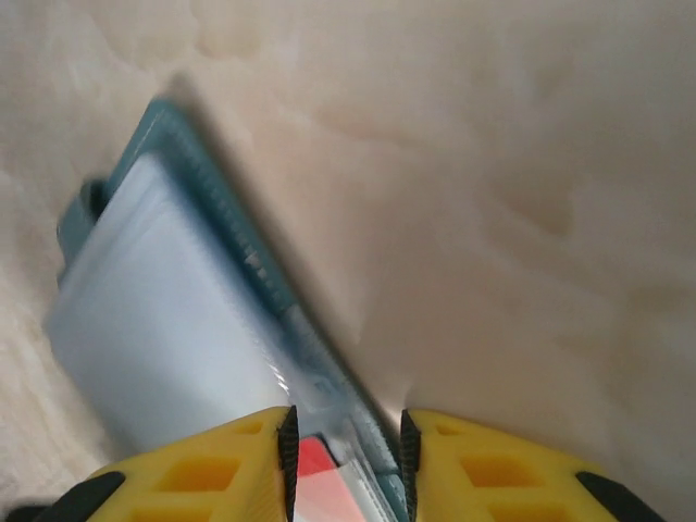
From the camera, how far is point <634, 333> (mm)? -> 64 millimetres
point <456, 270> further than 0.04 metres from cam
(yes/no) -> yes
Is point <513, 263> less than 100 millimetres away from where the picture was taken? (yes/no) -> yes
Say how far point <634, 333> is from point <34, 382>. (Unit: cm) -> 26.4 centimetres
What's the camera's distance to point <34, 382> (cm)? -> 22.0 centimetres
